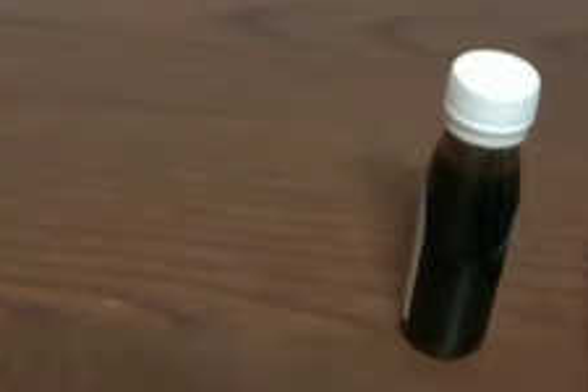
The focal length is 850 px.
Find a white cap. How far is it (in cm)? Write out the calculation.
Location: (495, 77)
Opposite edges: (482, 143), (500, 54)
Apparent span = sqrt((500 - 482)^2 + (143 - 54)^2) = 91 px
Physical span ≈ 3.0 cm
Depth = focal length * physical span / apparent span = 850 * 3.0 / 91 = 28.0 cm
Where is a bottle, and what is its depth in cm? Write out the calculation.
Location: (471, 189)
Opposite edges: (425, 195), (517, 214)
Apparent span = sqrt((517 - 425)^2 + (214 - 195)^2) = 94 px
Physical span ≈ 3.2 cm
Depth = focal length * physical span / apparent span = 850 * 3.2 / 94 = 28.9 cm
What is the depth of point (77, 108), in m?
0.43
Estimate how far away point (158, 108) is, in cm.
43.9
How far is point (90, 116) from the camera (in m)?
0.43
